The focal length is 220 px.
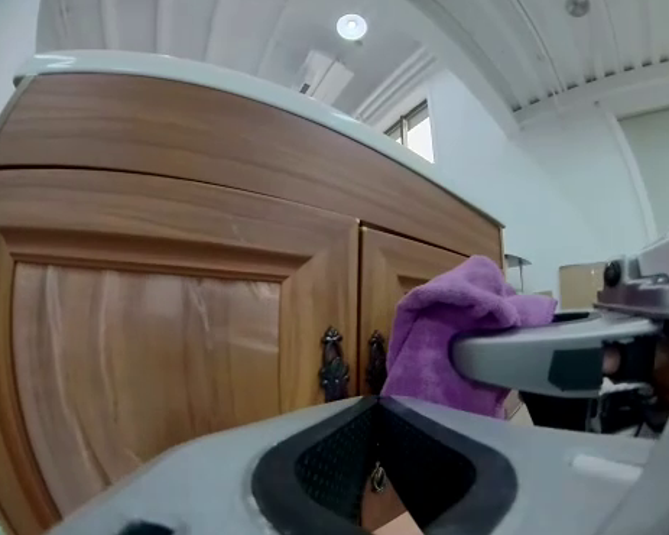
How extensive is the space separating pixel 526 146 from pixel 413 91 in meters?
2.78

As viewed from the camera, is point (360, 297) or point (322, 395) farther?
point (360, 297)

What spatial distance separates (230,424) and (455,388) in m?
0.13

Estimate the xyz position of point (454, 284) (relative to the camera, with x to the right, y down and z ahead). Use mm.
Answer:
(58, 7, 96)

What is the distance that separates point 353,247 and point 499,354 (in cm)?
11.4

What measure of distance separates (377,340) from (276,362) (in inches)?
2.90

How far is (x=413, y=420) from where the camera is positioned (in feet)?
0.23

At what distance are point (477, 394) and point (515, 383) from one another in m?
0.03

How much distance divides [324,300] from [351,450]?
8.8cm

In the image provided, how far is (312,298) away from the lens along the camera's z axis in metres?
0.14

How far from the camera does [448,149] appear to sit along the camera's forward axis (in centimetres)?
266.5

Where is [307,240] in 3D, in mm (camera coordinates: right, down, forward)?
(-18, -17, 141)

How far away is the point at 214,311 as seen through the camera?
11.6 cm

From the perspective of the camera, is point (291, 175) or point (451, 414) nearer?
point (451, 414)

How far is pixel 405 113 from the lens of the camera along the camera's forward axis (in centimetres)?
403.3

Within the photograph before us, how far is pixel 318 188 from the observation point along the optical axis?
0.15 meters

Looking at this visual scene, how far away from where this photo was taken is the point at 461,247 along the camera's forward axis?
9.04 inches

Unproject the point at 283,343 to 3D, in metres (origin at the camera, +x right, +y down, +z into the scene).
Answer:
(-0.032, 0.045, 0.129)

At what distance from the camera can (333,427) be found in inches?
2.79

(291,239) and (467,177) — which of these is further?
(467,177)

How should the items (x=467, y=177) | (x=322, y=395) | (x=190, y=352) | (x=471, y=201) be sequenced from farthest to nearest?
1. (x=467, y=177)
2. (x=471, y=201)
3. (x=322, y=395)
4. (x=190, y=352)

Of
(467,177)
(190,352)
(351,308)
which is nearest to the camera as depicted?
(190,352)

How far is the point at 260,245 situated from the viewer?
12.8 centimetres
